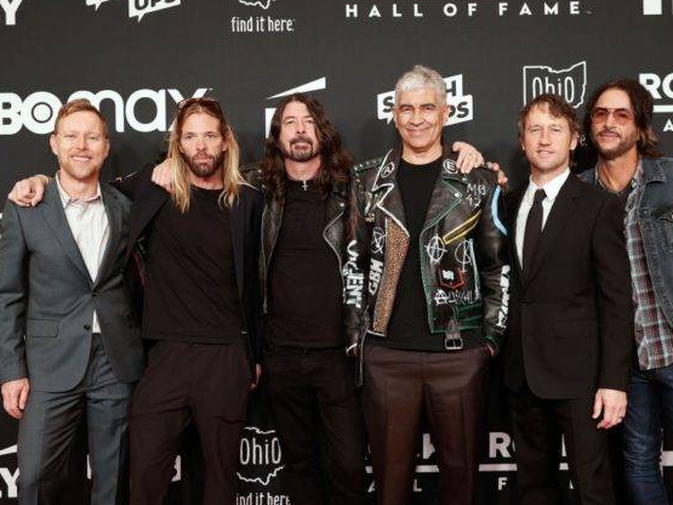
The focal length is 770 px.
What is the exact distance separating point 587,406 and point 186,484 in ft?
5.84

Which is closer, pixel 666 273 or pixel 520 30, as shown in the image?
pixel 666 273

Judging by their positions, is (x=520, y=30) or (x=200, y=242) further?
(x=520, y=30)

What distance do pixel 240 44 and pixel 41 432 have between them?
172 cm

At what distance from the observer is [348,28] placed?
327 cm

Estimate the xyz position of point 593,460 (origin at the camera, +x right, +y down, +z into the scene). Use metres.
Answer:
(0.83, 0.67, 2.47)

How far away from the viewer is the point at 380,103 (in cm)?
328

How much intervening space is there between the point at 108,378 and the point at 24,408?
306mm

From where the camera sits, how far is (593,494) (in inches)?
97.6

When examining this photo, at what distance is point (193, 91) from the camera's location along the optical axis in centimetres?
328

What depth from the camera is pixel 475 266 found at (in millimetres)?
2681

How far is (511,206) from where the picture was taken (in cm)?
272

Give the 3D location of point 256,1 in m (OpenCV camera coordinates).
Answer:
(-0.34, -1.06, 3.27)

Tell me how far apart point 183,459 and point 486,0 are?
2.36 m

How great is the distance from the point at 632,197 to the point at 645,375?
0.63m

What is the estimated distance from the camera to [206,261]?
8.90ft

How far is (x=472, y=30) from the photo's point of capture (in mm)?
3251

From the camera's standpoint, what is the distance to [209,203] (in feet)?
9.11

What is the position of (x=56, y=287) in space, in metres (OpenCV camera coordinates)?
(-0.97, 0.12, 2.71)

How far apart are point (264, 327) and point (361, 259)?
464 millimetres
